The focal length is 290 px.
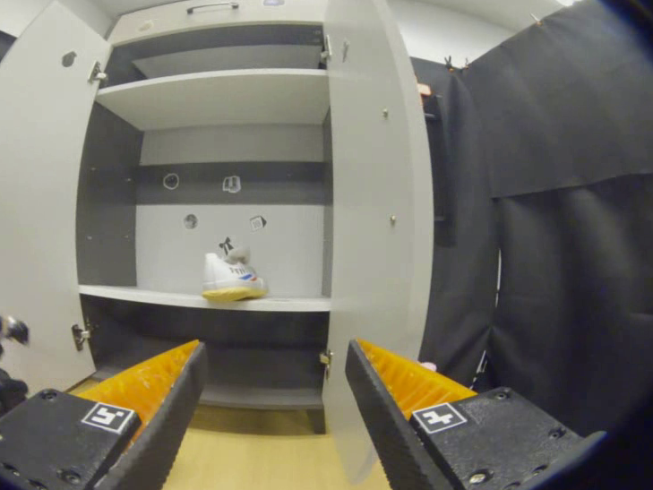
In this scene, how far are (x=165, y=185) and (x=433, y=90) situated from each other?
112.2 cm

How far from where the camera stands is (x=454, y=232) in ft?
3.305

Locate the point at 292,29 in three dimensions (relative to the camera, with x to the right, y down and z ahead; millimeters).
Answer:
(-41, -497, 425)

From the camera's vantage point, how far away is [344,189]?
0.371 meters

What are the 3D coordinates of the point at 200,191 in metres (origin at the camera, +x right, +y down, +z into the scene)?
(-0.317, -0.155, 0.664)

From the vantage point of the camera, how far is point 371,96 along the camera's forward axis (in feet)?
0.794

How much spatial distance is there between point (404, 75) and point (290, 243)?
56.5 centimetres

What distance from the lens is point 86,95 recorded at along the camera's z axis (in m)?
0.321

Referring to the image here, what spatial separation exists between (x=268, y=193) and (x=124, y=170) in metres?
0.374

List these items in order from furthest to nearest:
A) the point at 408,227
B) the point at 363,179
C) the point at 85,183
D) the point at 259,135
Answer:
the point at 259,135, the point at 85,183, the point at 363,179, the point at 408,227

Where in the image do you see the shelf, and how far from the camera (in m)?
[163,296], 0.414 m

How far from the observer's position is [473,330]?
1.047 m

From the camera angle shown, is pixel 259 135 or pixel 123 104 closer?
pixel 123 104

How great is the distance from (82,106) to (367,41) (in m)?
0.503

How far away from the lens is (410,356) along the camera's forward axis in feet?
0.605

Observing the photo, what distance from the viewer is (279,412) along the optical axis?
1.727ft

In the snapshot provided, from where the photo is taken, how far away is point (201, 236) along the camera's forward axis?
67.2 cm

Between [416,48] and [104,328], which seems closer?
[104,328]
